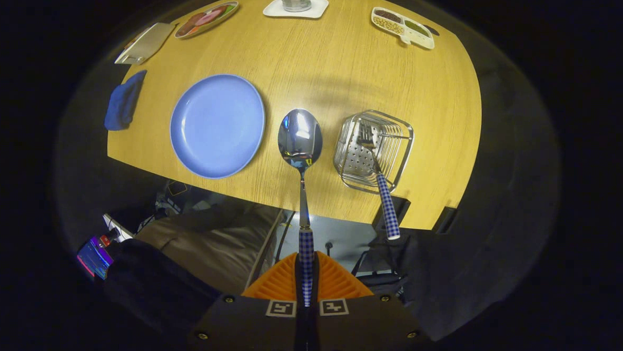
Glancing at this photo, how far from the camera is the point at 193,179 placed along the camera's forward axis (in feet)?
1.025

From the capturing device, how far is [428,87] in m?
0.240

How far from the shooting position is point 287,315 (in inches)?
1.98

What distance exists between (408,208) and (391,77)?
306 mm

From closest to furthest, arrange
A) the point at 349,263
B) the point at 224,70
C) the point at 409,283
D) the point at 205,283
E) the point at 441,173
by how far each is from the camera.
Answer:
the point at 205,283, the point at 224,70, the point at 441,173, the point at 409,283, the point at 349,263

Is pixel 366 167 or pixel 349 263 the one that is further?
pixel 349 263

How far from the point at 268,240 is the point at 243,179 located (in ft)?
0.966

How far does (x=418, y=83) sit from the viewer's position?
0.788ft

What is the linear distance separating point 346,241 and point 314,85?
1.379m

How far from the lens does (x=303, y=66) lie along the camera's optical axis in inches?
9.71

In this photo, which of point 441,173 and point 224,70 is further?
point 441,173

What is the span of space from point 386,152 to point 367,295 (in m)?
0.269

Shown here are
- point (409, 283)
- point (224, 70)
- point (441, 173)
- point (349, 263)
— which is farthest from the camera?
point (349, 263)

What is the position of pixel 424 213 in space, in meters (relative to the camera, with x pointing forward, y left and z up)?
(0.327, -0.262, -0.094)

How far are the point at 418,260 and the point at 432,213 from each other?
72.3 cm

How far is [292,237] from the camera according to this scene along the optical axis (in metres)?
1.255

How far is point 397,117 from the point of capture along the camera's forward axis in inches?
10.52

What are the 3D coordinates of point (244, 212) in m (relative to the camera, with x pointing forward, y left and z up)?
(0.635, 0.268, -0.166)

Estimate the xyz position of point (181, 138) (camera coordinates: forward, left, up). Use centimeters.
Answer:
(26.6, 25.8, 9.0)

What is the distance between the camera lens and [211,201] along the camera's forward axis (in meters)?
1.054

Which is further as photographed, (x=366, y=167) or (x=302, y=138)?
(x=366, y=167)

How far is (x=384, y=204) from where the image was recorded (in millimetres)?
184

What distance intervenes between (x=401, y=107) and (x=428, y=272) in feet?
2.913
